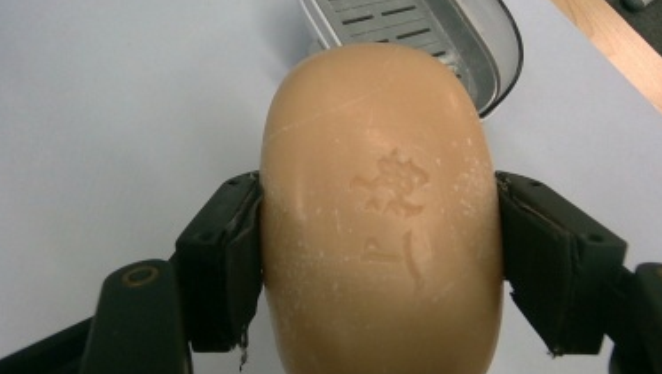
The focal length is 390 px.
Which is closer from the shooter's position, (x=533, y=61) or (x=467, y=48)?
(x=467, y=48)

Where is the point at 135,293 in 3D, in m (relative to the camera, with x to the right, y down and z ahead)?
(-0.031, 0.017, 0.063)

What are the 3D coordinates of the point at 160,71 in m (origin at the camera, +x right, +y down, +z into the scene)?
(-0.098, -0.067, 0.225)

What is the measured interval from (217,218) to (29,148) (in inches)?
7.62

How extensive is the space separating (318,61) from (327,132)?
0.02 meters

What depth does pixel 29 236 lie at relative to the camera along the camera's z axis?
201 millimetres

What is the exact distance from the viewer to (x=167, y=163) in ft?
0.70

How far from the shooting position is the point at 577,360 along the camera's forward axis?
0.679 feet

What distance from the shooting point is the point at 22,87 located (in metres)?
0.22

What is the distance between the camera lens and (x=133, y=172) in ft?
0.69

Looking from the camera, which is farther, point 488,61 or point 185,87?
point 185,87

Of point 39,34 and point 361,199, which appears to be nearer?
point 361,199

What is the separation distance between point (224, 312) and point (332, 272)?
0.02m

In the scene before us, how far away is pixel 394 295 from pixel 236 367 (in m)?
0.15

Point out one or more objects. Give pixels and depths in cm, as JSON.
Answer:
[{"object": "dish", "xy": [416, 18], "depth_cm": 21.4}]

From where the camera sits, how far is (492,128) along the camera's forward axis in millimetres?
234

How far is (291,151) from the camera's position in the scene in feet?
0.28

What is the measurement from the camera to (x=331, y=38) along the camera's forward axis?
18.0 cm
